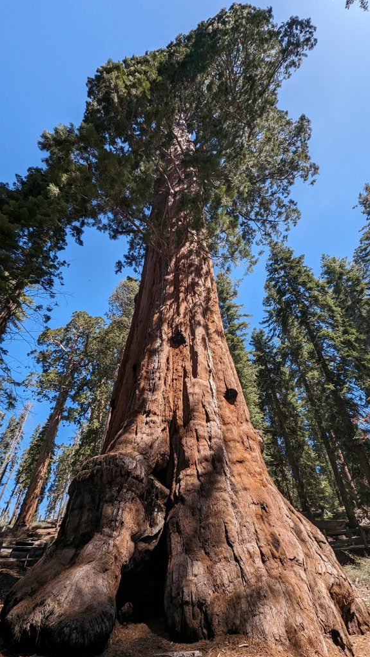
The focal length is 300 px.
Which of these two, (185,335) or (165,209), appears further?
(165,209)

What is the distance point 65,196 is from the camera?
7.58 metres

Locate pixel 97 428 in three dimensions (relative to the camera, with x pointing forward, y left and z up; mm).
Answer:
(15850, 4571, -5186)

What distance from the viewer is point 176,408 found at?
4.55 metres

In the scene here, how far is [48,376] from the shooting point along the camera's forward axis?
16.6 metres

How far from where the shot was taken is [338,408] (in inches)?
612

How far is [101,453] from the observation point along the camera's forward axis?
4.53 meters

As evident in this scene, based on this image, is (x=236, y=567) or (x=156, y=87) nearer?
(x=236, y=567)

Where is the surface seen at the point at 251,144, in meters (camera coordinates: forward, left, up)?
(9.07, -1.99, 5.47)

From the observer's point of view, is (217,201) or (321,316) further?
(321,316)

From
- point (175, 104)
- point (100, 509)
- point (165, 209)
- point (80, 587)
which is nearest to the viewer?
point (80, 587)

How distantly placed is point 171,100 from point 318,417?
17.2 m

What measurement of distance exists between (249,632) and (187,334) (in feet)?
12.9

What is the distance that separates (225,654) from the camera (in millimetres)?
2128

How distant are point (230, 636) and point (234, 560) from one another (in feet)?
1.72

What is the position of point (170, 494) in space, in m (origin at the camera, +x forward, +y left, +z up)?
(3.57, 0.17, -1.94)

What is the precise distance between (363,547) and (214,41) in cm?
1888

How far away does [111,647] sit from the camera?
7.60ft

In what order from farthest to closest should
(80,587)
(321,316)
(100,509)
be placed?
(321,316), (100,509), (80,587)

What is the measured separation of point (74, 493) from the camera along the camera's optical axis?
350 cm

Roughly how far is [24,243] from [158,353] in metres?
4.98

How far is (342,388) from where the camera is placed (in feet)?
52.1

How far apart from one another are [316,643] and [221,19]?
1381cm
